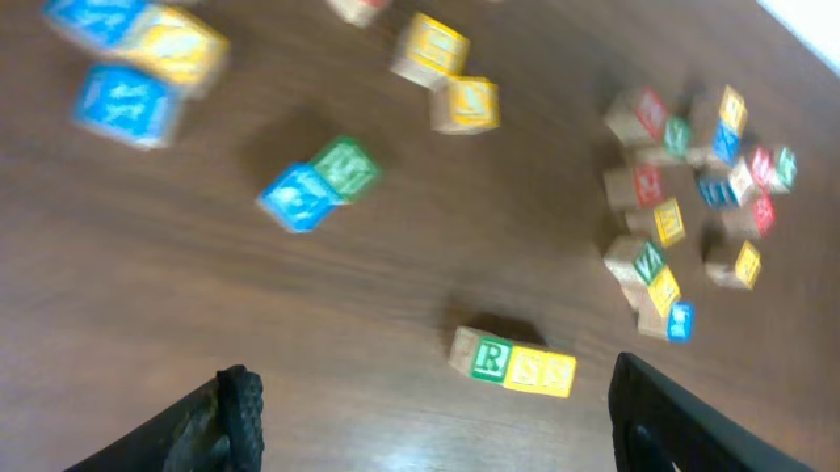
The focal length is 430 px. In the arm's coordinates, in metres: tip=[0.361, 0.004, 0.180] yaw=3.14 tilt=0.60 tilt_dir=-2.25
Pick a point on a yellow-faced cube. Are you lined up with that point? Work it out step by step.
Yellow-faced cube: at (173, 46)
Going straight down, the gripper lands at: (300, 287)
Gap right in the picture ~ -0.068 m
Gap up in the picture ~ 0.130 m
Picture right, in the arm's axes = (cos(yaw), sin(yaw)) = (cos(3.14), sin(3.14)) = (-1.000, 0.002)
Picture up, in the arm's axes = (-sin(yaw), cos(yaw)) = (-0.002, -1.000)
Move = gap right * picture right + gap up * picture up = -0.068 * (-1.000, 0.002) + 0.130 * (-0.002, -1.000) = (0.068, -0.130) m
New position = tip + move = (0.361, 0.004) + (0.068, -0.130) = (0.429, -0.126) m
Length of the move = sqrt(0.068**2 + (-0.130)**2) = 0.147 m
Lined up (within 0.02 m)? 0.147 >= 0.02, so no
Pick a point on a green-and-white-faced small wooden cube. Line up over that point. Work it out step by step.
Green-and-white-faced small wooden cube: at (345, 165)
Going straight down, the gripper lands at: (300, 287)
Gap right in the picture ~ 0.022 m
Gap up in the picture ~ 0.074 m
Picture right, in the arm's axes = (cos(yaw), sin(yaw)) = (cos(3.14), sin(3.14)) = (-1.000, 0.002)
Picture up, in the arm's axes = (-sin(yaw), cos(yaw)) = (-0.002, -1.000)
Move = gap right * picture right + gap up * picture up = 0.022 * (-1.000, 0.002) + 0.074 * (-0.002, -1.000) = (-0.022, -0.074) m
New position = tip + move = (0.361, 0.004) + (-0.022, -0.074) = (0.339, -0.070) m
Length of the move = sqrt((-0.022)**2 + (-0.074)**2) = 0.077 m
Lined up before moving (within 0.02 m)? 0.077 >= 0.02, so no
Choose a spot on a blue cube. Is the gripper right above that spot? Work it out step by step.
Blue cube: at (97, 21)
Going straight down, the gripper lands at: (300, 287)
Gap right in the picture ~ -0.100 m
Gap up in the picture ~ 0.136 m
Picture right, in the arm's axes = (cos(yaw), sin(yaw)) = (cos(3.14), sin(3.14)) = (-1.000, 0.002)
Picture up, in the arm's axes = (-sin(yaw), cos(yaw)) = (-0.002, -1.000)
Move = gap right * picture right + gap up * picture up = -0.100 * (-1.000, 0.002) + 0.136 * (-0.002, -1.000) = (0.100, -0.136) m
New position = tip + move = (0.361, 0.004) + (0.100, -0.136) = (0.461, -0.132) m
Length of the move = sqrt(0.100**2 + (-0.136)**2) = 0.169 m
Lined up (within 0.02 m)? 0.169 >= 0.02, so no
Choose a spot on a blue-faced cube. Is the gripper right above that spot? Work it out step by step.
Blue-faced cube: at (129, 102)
Going straight down, the gripper lands at: (300, 287)
Gap right in the picture ~ -0.088 m
Gap up in the picture ~ 0.099 m
Picture right, in the arm's axes = (cos(yaw), sin(yaw)) = (cos(3.14), sin(3.14)) = (-1.000, 0.002)
Picture up, in the arm's axes = (-sin(yaw), cos(yaw)) = (-0.002, -1.000)
Move = gap right * picture right + gap up * picture up = -0.088 * (-1.000, 0.002) + 0.099 * (-0.002, -1.000) = (0.088, -0.099) m
New position = tip + move = (0.361, 0.004) + (0.088, -0.099) = (0.449, -0.095) m
Length of the move = sqrt(0.088**2 + (-0.099)**2) = 0.132 m
Lined up (within 0.02 m)? 0.132 >= 0.02, so no
